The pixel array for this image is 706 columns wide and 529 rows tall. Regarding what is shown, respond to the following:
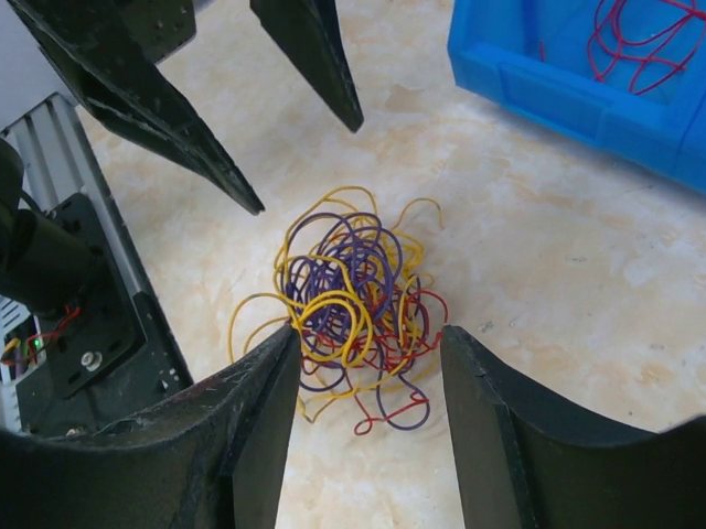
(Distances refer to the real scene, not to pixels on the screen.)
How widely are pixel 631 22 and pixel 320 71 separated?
0.818 feet

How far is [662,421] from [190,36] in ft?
0.924

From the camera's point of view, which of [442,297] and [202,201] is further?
[202,201]

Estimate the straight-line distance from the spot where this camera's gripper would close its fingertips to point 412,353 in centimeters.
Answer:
9.6

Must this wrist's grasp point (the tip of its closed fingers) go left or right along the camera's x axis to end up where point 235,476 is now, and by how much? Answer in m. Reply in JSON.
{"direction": "left", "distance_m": 0.026}

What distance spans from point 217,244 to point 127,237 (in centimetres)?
10.3

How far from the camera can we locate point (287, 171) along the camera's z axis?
38.3 cm

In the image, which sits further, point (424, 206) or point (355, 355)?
point (424, 206)

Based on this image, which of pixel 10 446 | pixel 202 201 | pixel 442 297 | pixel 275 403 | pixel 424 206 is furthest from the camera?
pixel 202 201

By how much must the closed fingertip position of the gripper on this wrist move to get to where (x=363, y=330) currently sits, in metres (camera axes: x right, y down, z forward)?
(-0.001, 0.010, 0.081)

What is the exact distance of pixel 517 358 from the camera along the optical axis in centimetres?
24.9

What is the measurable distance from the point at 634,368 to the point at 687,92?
0.433 ft

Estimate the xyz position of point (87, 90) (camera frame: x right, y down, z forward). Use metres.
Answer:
(-0.102, -0.067, 0.190)

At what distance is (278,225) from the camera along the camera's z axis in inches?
14.16

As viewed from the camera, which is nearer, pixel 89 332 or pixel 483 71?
pixel 483 71

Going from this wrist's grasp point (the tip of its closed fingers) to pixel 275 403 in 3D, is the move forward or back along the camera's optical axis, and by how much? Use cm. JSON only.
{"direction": "back", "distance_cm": 3.8}

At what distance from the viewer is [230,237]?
37.1 cm

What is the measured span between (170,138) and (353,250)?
9.5 cm

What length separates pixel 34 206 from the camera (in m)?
0.447

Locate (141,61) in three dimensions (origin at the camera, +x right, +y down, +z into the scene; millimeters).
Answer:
(-69, -67, 161)

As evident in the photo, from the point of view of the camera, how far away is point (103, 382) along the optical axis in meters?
0.345

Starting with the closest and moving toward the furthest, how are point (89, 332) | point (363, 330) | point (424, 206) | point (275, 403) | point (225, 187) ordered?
point (275, 403)
point (225, 187)
point (363, 330)
point (424, 206)
point (89, 332)

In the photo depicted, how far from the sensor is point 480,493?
0.307ft

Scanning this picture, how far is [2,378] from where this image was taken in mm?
383

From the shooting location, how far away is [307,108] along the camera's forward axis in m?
0.411

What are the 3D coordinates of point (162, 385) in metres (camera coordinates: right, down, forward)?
(-0.127, 0.081, 0.327)

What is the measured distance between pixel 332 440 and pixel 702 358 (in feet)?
0.634
